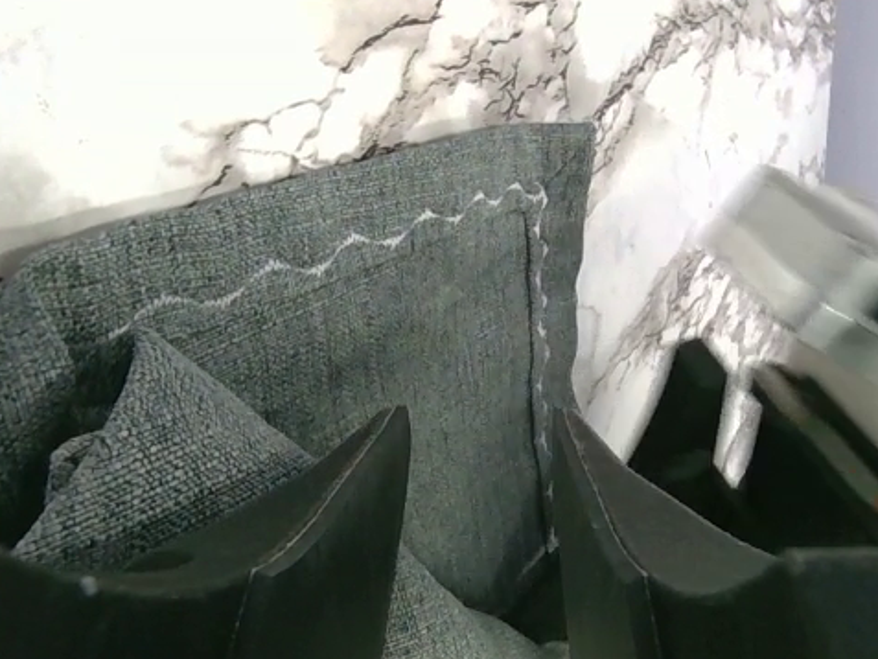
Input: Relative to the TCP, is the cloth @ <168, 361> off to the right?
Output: no
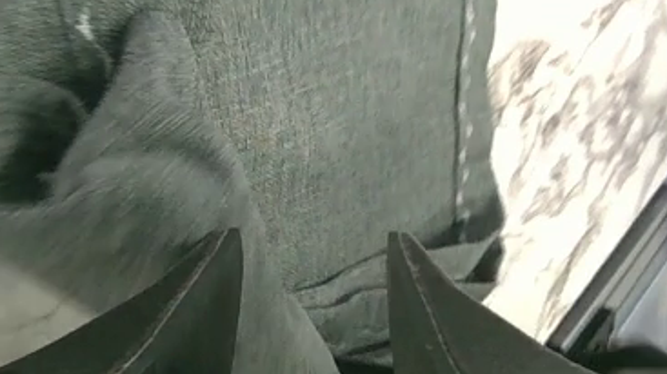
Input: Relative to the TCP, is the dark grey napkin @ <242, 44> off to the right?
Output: no
